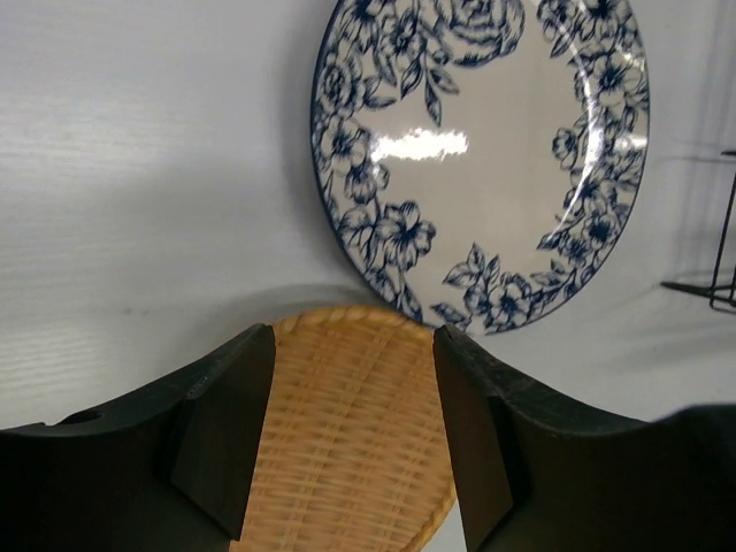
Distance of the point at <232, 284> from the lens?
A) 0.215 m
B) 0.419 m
A
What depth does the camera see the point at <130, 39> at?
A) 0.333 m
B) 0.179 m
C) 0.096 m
B
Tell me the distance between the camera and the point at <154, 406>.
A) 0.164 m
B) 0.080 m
B
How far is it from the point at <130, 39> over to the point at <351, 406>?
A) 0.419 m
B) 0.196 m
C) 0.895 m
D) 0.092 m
B
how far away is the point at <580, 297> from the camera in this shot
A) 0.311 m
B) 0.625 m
A
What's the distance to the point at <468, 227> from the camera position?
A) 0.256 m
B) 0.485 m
A
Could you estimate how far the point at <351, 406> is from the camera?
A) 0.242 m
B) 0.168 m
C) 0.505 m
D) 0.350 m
A
